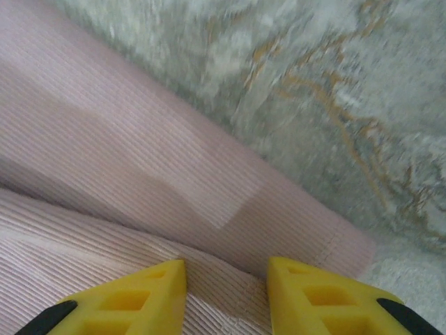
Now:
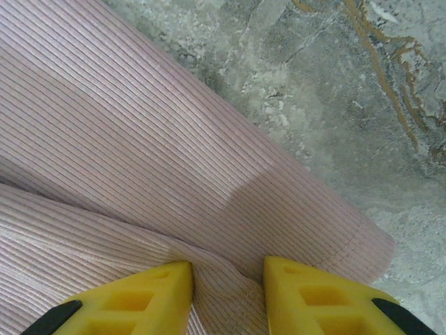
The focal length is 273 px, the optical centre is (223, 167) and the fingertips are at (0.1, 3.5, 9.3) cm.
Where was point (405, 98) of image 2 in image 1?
[372, 166]
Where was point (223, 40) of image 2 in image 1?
[217, 119]
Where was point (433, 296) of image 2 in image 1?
out of view
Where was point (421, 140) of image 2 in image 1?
[388, 201]
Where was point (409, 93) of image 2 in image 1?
[375, 162]
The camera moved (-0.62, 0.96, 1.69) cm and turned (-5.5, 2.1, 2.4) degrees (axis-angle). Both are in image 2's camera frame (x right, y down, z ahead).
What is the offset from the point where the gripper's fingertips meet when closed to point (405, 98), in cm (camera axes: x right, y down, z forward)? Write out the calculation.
Match in image 1: (372, 166)
Lens distortion: small
Corrected for the turn = (372, 166) rotated by (5.5, -2.1, -2.4) degrees = (359, 134)
Parallax in x = 359 - 405 = -46 px
Pixels from centre = 359 - 223 = 136 px
Depth = (focal length * move right - pixels from centre * move ahead) / parallax = (273 * (-0.62) - 136 * 1.69) / (-46) = (-169.26 - 229.84) / (-46) = -399.1 / (-46) = 8.7 cm
Right of the camera = (x - centre x) * depth / focal length = (405 - 223) * 8.7 / 273 = 5.8 cm
Down from the camera = (y - centre y) * depth / focal length = (98 - 167) * 8.7 / 273 = -2.2 cm
Offset = (right, down, depth) - fingertips = (5.8, -2.2, 8.7) - (0.1, 3.5, 9.3) = (5.7, -5.7, -0.6) cm
Would the fingertips close on that exact spot? no
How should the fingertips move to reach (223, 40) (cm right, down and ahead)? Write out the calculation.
Match in image 1: (217, 119)
Lens distortion: small
Corrected for the turn = (217, 119) rotated by (5.5, -2.1, -2.4) degrees = (204, 92)
Parallax in y = 92 - 40 = 52 px
Pixels from centre = 92 - 167 = -75 px
Depth = (focal length * move down - pixels from centre * move ahead) / parallax = (273 * 0.96 - (-75) * 1.69) / 52 = (262.08 - (-126.75)) / 52 = 388.83 / 52 = 7.5 cm
Right of the camera = (x - centre x) * depth / focal length = (223 - 223) * 7.5 / 273 = 0.0 cm
Down from the camera = (y - centre y) * depth / focal length = (40 - 167) * 7.5 / 273 = -3.5 cm
Offset = (right, down, depth) - fingertips = (0.0, -3.5, 7.5) - (0.1, 3.5, 9.3) = (-0.1, -7.0, -1.8) cm
Would the fingertips close on that exact spot? no
